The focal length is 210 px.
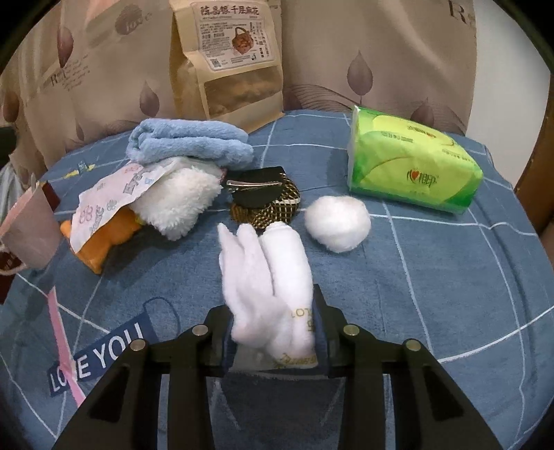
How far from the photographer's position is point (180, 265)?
0.476ft

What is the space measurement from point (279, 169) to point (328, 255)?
0.094m

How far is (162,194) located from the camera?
131 millimetres

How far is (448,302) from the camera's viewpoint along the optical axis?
0.112 meters

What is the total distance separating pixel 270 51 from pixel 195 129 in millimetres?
229

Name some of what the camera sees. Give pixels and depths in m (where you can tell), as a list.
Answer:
- bedspread (450, 294): 0.115 m
- brown bag (229, 59): 0.201 m
- fluffy ball (338, 223): 0.129 m
- curtain (364, 52)
- blue towel (190, 144): 0.142 m
- dark checked pouch (267, 197): 0.163 m

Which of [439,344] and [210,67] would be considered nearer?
[439,344]

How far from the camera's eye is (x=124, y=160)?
276mm

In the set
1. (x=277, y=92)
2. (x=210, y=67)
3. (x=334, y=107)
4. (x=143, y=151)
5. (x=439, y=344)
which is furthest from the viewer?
(x=334, y=107)

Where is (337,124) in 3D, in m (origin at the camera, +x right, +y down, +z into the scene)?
(0.100, -0.177, 0.301)

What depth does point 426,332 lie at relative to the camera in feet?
0.334

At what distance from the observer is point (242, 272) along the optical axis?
0.104 meters

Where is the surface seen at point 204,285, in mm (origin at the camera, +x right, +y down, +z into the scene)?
(-47, 34, 134)

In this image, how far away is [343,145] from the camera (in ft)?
0.828

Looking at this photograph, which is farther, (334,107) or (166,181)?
(334,107)

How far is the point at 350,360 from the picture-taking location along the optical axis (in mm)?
65

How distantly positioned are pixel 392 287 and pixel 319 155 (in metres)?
0.170

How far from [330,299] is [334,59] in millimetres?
393
